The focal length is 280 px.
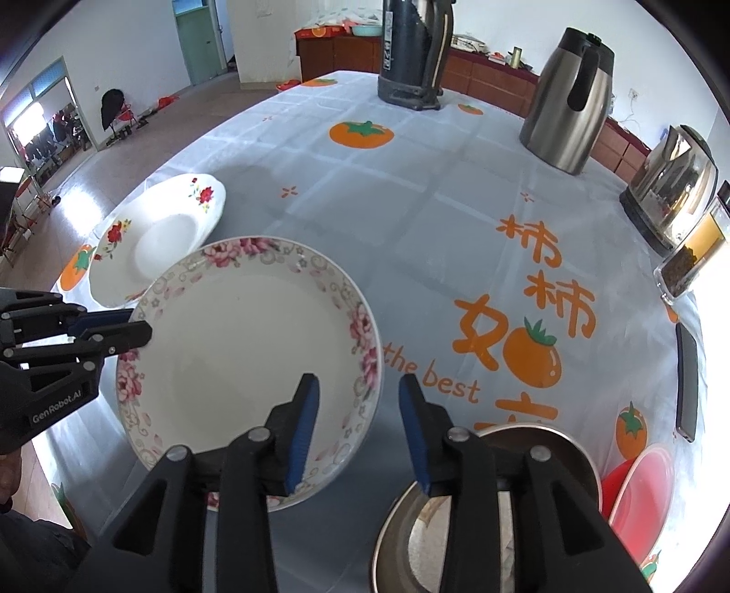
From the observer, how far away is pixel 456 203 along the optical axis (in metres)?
0.261

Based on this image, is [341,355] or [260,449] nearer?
[260,449]

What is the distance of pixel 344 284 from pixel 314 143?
10.38 inches

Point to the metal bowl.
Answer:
[538,438]

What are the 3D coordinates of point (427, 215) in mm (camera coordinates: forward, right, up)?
(251, 67, 93)

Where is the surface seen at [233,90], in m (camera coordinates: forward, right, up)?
(2.848, -1.825, 3.289)

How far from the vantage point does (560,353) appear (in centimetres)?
18.3

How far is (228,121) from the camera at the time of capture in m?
0.390

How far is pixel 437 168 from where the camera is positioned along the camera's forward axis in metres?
0.292

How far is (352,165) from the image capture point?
0.291m

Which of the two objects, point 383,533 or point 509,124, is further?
point 509,124

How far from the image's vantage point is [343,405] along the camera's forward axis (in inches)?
5.88

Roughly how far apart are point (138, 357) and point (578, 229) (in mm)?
460

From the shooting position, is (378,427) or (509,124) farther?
(509,124)

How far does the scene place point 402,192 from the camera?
0.267 meters

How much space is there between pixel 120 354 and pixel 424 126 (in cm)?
46.4

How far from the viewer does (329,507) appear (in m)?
0.139

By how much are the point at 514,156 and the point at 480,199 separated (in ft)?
0.538
